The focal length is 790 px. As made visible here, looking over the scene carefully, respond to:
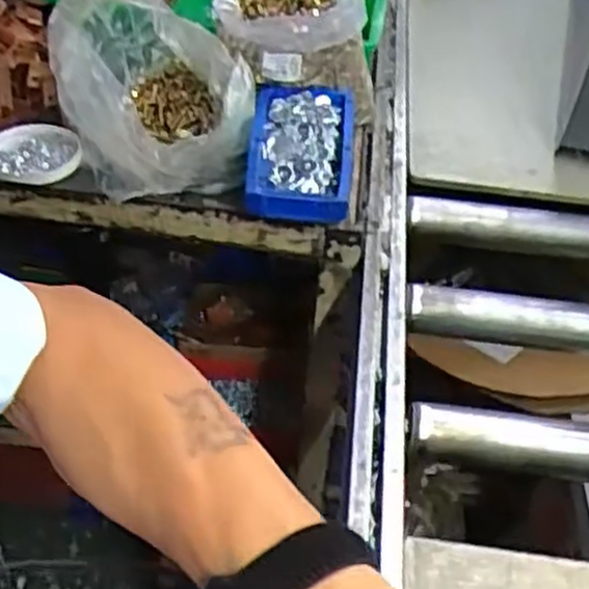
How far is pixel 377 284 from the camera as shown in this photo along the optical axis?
767 millimetres

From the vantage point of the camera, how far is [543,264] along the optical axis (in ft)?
3.001

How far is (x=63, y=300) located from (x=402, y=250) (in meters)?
0.448

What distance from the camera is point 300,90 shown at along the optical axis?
0.824m

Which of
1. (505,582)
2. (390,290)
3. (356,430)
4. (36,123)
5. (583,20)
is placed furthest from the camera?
(583,20)

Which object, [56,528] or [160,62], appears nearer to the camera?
[160,62]

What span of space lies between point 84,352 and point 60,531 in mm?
1066

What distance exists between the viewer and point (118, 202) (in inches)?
30.49

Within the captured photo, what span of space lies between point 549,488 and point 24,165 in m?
0.961

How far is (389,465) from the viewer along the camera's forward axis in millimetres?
603

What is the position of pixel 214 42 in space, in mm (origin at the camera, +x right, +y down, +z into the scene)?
(-78, -245, 771)

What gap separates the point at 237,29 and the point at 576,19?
69.0cm

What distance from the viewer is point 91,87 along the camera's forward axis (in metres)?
0.809

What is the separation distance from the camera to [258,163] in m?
0.760

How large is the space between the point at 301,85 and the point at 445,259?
10.30 inches

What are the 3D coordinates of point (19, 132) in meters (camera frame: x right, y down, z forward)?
(-0.292, -0.172, 0.832)

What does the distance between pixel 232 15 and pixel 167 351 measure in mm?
522

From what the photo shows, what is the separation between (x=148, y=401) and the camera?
33.2cm

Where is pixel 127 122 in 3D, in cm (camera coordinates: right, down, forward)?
(-16.8, -17.3, 79.1)

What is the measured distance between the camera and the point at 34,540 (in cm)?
131.4

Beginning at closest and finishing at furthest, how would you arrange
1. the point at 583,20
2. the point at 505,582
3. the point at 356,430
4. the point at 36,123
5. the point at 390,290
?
the point at 505,582, the point at 356,430, the point at 390,290, the point at 36,123, the point at 583,20

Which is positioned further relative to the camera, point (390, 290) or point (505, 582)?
point (390, 290)

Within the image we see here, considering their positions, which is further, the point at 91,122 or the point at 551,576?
the point at 91,122
